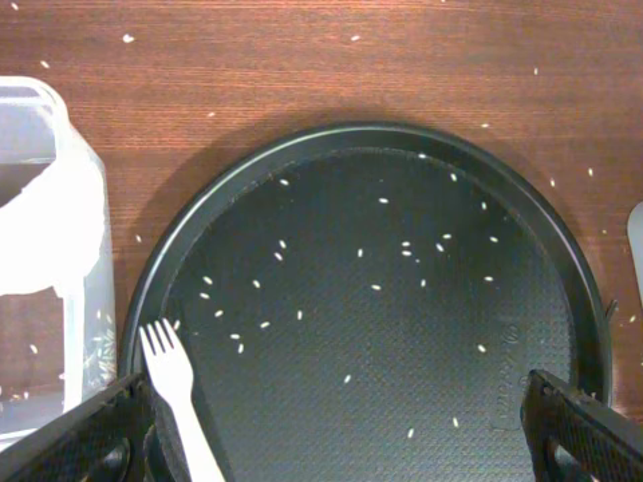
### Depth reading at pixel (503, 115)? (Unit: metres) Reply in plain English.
Looks like 0.375 m.

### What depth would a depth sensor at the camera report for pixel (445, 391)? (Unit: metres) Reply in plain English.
Close to 0.330 m.

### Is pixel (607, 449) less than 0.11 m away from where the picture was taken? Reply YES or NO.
YES

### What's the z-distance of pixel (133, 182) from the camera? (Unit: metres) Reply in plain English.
The depth is 0.330 m.

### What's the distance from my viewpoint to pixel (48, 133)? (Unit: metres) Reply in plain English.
I'd estimate 0.279 m.

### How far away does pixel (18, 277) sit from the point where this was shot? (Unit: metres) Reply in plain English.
Pixel (18, 277) sits about 0.292 m away.

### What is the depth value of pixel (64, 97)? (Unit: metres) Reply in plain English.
I'd say 0.333 m.

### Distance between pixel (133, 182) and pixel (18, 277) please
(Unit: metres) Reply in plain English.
It's about 0.097 m.

